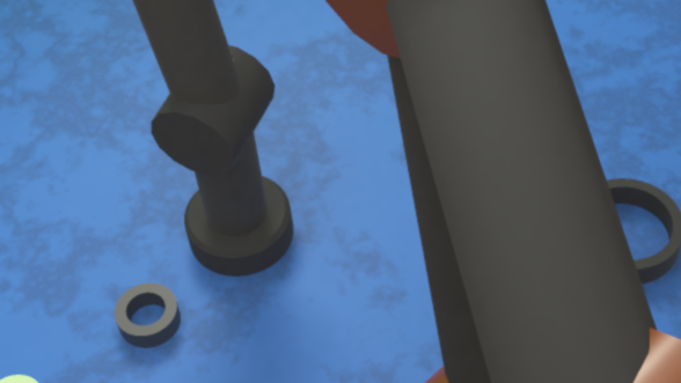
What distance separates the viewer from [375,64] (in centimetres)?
118.9

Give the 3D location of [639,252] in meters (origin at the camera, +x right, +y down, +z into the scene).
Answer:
(0.252, 0.052, 1.034)

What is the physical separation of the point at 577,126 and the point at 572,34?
28.42 inches

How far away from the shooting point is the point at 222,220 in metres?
1.01

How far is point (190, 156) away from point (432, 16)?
453mm

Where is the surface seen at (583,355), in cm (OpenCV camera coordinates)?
(8.9, 6.1, 45.3)

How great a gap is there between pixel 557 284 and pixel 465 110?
82mm

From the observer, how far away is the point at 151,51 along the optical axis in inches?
48.03

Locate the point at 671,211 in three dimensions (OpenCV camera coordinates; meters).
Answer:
(0.277, 0.017, 1.029)

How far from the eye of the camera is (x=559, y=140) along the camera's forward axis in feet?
1.60

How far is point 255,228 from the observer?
1.03 m

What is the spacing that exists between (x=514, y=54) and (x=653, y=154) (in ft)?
2.08

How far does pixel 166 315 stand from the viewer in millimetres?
1007

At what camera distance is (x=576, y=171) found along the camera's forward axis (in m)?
0.48

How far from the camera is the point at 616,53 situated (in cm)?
117.7

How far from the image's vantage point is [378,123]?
1.14 metres
